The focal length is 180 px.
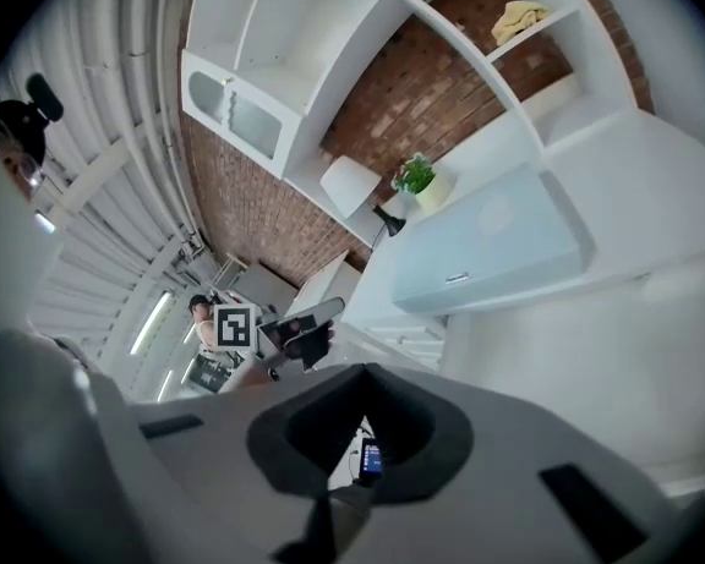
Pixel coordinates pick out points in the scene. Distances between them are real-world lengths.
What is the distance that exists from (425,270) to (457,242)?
7.9cm

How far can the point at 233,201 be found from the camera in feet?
5.003

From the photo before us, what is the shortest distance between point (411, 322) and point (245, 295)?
8.005 feet

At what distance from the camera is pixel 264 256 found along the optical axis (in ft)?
7.570

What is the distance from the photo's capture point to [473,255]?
25.3 centimetres

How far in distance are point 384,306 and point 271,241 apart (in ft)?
5.779

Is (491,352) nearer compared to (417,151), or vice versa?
(491,352)

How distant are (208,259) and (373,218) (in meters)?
3.766

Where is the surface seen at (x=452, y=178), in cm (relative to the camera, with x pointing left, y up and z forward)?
(-36.2, 38.0, 56.0)

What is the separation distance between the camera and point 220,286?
2667 millimetres

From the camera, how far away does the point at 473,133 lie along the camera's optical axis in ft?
1.585

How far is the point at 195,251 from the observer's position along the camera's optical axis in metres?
2.491

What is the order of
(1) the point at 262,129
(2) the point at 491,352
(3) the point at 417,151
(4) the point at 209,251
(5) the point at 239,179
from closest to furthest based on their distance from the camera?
(2) the point at 491,352, (1) the point at 262,129, (3) the point at 417,151, (5) the point at 239,179, (4) the point at 209,251

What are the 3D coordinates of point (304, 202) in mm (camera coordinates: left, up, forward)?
(339, 546, 1194)

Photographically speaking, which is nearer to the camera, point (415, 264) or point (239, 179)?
point (415, 264)

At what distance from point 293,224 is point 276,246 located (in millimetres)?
590

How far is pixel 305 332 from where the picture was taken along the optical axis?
0.247 metres

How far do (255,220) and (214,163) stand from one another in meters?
0.646

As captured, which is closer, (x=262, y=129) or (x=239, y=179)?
(x=262, y=129)

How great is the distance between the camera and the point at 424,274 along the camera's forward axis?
0.333 m

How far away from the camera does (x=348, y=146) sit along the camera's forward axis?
745mm

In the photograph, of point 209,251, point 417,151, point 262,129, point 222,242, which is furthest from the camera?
point 209,251

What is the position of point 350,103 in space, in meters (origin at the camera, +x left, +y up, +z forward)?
(0.020, 0.728, 0.567)
